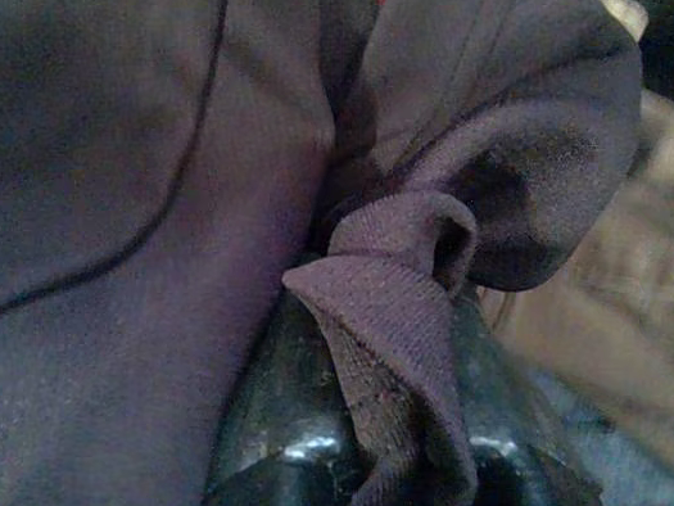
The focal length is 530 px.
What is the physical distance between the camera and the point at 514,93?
8.6 centimetres

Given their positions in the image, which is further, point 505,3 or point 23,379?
point 505,3

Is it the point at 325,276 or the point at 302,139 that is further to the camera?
the point at 302,139

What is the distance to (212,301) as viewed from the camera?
68 mm

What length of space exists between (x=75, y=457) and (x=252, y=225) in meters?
0.036

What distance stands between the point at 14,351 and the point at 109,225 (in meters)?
0.021

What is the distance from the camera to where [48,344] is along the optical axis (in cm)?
6.7

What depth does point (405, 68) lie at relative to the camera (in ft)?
0.307

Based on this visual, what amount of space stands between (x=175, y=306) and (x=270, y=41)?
4.7 centimetres

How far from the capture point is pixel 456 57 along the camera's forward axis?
0.092 m

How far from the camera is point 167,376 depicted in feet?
0.208

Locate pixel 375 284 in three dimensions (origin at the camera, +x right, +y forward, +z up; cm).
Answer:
(0.4, 6.2, -0.4)

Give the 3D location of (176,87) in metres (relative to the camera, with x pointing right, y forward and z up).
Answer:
(-0.026, 0.081, 0.026)

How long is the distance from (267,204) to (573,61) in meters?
0.060

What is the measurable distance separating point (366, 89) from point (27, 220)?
6.0cm

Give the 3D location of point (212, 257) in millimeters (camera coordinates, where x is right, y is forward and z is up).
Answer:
(-17, 71, -1)

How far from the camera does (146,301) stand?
69mm

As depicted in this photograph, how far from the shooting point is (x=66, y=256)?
0.073 m

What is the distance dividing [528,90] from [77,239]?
2.93 inches

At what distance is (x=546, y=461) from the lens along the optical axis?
0.059 metres

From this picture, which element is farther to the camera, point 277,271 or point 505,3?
point 505,3
